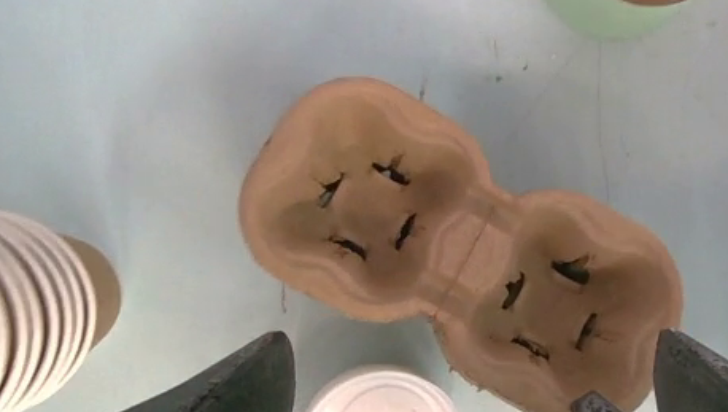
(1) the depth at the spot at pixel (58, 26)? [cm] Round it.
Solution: 41 centimetres.
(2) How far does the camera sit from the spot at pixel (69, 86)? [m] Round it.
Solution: 0.41 metres.
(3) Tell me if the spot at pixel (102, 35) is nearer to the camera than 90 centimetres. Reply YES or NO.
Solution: YES.
